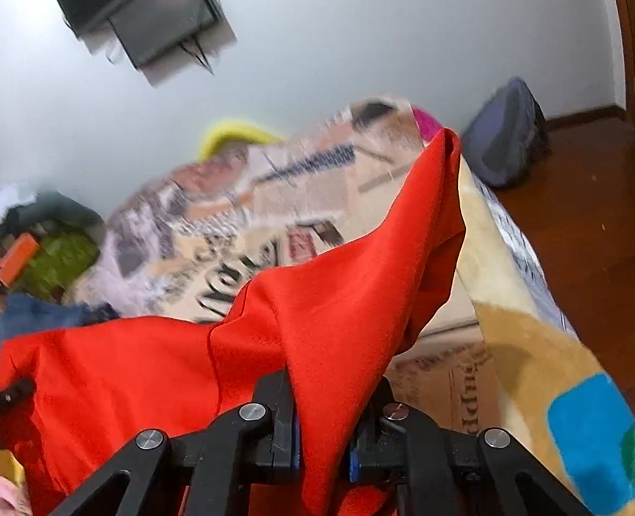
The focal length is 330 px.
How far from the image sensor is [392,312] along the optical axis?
9.5 cm

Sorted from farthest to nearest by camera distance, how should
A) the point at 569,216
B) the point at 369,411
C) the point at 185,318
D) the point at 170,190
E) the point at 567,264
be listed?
the point at 569,216
the point at 567,264
the point at 170,190
the point at 185,318
the point at 369,411

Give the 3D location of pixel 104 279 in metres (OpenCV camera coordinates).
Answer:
(-0.422, 0.040, 0.553)

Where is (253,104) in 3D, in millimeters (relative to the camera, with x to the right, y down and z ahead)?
(-256, -619, 1207)

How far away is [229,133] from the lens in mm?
1261

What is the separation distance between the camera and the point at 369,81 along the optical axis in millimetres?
1168

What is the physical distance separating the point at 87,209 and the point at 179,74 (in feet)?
2.712

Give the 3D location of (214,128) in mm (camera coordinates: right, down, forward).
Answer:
(-432, -544, 1258)

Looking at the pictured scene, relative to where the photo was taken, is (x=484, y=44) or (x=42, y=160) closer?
(x=484, y=44)

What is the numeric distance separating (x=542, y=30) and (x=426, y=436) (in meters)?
1.700

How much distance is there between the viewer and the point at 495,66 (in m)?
1.094

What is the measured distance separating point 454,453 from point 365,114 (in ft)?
2.093

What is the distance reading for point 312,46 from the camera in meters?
1.065

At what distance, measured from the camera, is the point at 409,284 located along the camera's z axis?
99mm

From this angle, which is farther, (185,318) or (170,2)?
(170,2)

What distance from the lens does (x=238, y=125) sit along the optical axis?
1.254m

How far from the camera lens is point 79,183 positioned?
1311 mm

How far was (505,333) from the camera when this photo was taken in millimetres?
234

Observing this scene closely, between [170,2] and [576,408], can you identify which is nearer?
[576,408]

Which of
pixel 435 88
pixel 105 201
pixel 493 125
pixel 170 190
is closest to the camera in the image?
pixel 170 190

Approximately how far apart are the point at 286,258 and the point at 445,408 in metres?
0.304

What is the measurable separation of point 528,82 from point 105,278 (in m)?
1.728

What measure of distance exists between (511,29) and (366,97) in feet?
2.465
